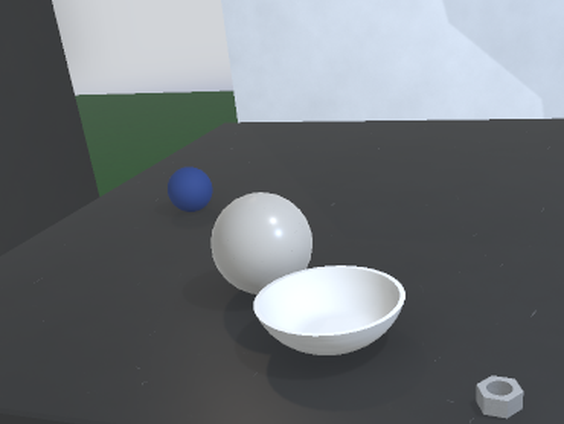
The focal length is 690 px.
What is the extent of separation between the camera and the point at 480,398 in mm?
319

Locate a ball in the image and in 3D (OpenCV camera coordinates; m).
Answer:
(189,189), at (-0.079, -0.017, 0.618)

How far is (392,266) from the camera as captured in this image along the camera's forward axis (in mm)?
486

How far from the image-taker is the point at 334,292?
0.43 metres

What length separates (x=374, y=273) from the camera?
1.374ft

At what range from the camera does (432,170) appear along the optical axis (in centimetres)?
68.5

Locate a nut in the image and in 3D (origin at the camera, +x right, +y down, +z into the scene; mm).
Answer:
(499, 397), at (102, 87, 313)

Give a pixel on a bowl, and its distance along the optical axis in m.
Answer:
(330, 308), 0.425 m

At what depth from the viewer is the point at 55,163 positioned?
3.337ft

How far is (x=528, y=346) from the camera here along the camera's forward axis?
1.209 ft
